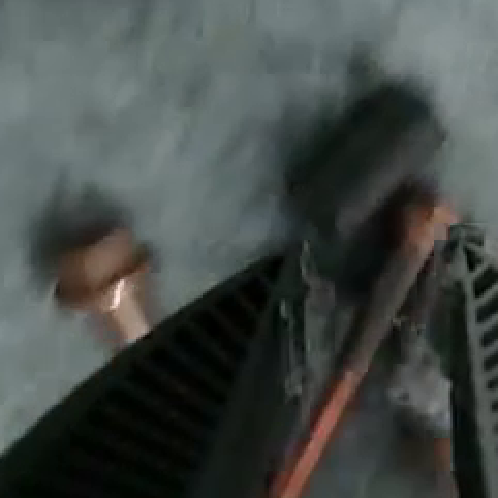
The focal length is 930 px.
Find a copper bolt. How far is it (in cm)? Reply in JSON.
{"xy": [102, 275], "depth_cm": 16.3}
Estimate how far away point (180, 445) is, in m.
0.096
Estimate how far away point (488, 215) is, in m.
0.215
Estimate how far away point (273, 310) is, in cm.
11.5
